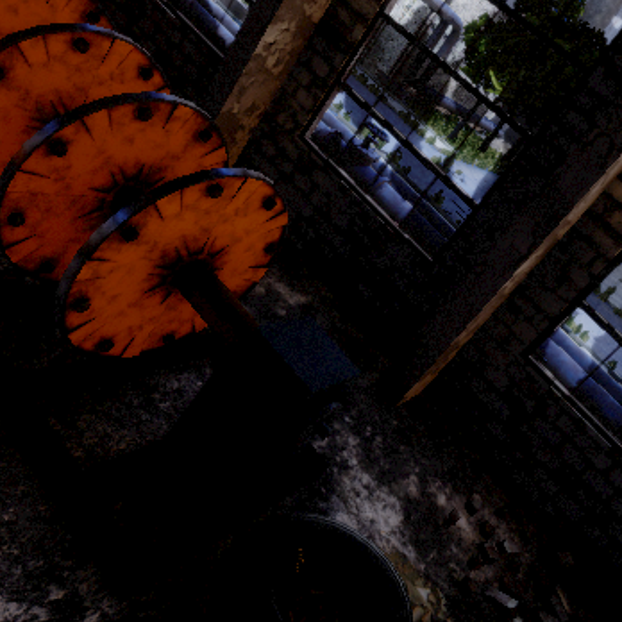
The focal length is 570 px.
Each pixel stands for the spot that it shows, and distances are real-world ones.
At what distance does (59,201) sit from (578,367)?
847 centimetres

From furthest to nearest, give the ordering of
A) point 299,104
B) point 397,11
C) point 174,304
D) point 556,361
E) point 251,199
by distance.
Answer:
point 397,11 → point 556,361 → point 299,104 → point 174,304 → point 251,199

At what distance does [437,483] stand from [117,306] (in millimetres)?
4053

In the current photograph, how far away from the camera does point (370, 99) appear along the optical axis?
26403 millimetres

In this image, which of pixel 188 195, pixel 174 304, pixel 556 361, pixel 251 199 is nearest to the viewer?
pixel 188 195

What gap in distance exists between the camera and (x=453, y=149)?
96.1ft

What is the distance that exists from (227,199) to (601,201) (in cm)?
433

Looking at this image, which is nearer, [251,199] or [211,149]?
[251,199]

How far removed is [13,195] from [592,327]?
17896 mm

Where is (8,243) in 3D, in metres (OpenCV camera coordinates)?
(-2.21, -0.51, 4.74)

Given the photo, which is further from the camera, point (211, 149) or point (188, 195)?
point (211, 149)

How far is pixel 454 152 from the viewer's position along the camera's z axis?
1065 inches

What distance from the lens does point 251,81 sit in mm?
8172

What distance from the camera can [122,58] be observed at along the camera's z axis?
516 centimetres

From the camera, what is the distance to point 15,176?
429 cm

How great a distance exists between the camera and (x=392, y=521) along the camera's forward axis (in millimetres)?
5796

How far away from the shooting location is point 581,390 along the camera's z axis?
30.9 ft

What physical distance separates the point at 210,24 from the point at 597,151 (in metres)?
10.8

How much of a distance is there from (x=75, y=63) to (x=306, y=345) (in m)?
3.02

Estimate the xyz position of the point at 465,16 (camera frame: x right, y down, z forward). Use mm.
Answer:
(9637, -18207, 33725)

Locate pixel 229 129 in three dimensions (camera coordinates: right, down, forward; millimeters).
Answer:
(-1118, -2670, 8643)

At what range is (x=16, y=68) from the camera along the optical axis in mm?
4742
